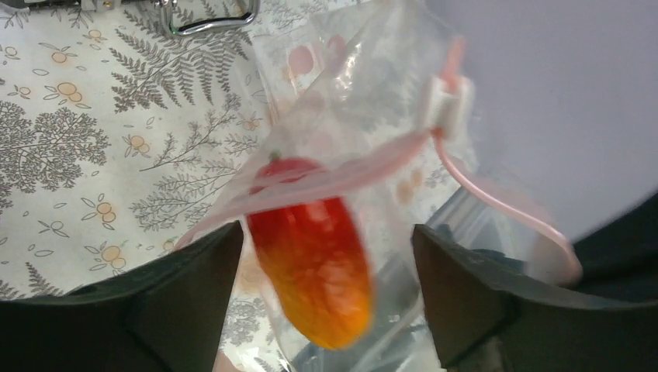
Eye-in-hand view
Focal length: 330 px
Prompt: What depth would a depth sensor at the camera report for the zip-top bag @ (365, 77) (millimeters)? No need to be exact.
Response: Maybe 465 millimeters.

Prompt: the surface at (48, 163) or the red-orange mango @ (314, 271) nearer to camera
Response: The red-orange mango @ (314, 271) is closer to the camera.

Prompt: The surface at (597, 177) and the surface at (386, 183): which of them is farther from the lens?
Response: That would be the surface at (597, 177).

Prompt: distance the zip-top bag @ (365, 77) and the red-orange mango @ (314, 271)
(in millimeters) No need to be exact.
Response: They're about 372 millimeters apart.

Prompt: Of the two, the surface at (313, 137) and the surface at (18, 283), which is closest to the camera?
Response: Closer: the surface at (18, 283)

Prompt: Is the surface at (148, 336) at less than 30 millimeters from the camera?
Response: no

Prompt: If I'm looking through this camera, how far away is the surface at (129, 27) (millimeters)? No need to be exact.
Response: Roughly 285 millimeters.

